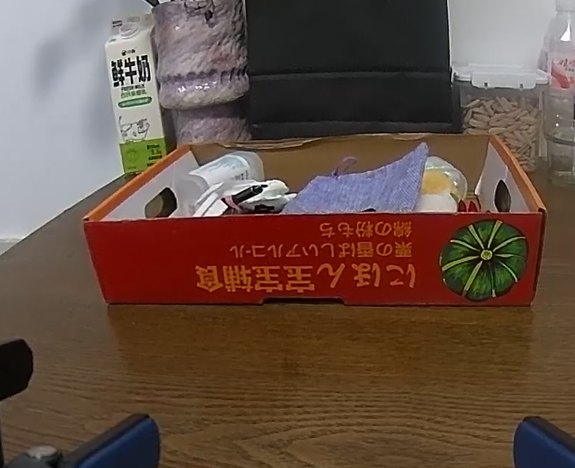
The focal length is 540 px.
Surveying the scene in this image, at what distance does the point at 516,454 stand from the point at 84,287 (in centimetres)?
40.8

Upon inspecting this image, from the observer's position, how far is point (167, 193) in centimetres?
51.6

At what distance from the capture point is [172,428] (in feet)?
0.910

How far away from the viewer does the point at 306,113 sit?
68.0 cm

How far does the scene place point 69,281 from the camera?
471 mm

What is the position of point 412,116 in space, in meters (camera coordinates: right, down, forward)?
(0.149, -0.145, 0.639)

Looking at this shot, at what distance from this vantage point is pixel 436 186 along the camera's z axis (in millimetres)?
427

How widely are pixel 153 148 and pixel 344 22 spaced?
0.334m

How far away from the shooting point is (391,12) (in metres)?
0.601

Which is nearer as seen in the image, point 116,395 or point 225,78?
point 116,395

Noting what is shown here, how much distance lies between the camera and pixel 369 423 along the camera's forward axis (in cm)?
26.5

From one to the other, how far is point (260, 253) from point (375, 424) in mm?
147

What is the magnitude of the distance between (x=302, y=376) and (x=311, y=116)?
0.437m

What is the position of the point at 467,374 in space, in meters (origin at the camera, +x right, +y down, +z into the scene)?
(0.102, 0.080, 0.292)

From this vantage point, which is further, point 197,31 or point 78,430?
point 197,31

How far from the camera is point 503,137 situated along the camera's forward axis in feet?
2.033

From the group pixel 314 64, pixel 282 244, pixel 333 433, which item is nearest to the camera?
pixel 333 433

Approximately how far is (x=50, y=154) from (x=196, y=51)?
0.445m

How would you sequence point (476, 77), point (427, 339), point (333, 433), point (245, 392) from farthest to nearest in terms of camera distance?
point (476, 77) > point (427, 339) > point (245, 392) > point (333, 433)

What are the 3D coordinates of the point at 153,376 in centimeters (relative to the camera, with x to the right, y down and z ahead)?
(-8.4, 8.7, 32.4)

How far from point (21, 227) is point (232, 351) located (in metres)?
0.898

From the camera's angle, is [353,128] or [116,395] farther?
[353,128]

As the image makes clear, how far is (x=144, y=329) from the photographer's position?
1.236ft
